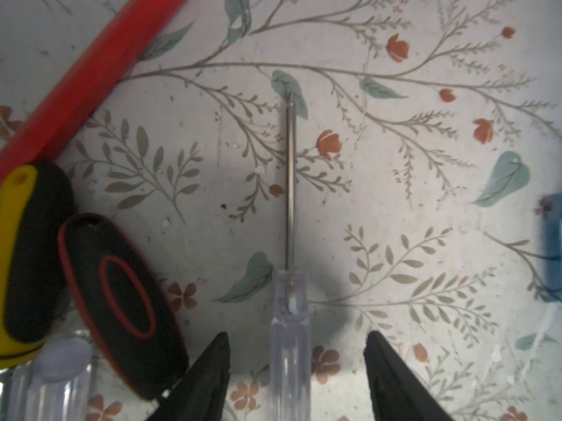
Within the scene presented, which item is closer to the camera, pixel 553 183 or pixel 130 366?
pixel 130 366

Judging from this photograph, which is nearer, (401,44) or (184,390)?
(184,390)

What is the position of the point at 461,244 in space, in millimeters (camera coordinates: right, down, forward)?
(88, 15, 108)

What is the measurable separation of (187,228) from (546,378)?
191 mm

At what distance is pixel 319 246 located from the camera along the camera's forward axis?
10.6 cm

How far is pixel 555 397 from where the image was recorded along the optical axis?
0.367 ft

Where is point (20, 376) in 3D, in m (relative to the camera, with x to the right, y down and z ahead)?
(-0.103, 0.062, 0.102)

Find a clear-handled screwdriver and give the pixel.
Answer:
[290,218]

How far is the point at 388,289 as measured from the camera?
0.11 meters

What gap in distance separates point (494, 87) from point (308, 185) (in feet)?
0.34

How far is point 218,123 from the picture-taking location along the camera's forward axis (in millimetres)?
103

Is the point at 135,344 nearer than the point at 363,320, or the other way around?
the point at 135,344

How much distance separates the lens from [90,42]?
10.0 centimetres

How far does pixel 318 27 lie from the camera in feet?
0.34

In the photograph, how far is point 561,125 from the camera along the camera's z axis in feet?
0.36

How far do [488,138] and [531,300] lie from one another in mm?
80

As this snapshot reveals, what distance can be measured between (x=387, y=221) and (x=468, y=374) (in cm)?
8.3

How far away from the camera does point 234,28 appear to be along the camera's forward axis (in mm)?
103
